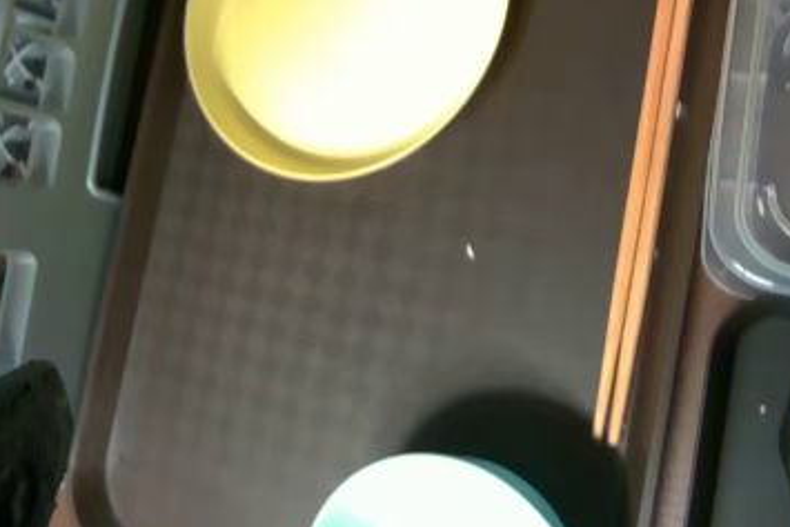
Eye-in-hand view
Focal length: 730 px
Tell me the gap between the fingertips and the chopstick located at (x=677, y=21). About 26.6 cm.
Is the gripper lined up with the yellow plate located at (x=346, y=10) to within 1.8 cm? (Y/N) N.
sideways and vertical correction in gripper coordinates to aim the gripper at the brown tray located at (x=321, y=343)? Left 4.9 cm, then down 16.1 cm.
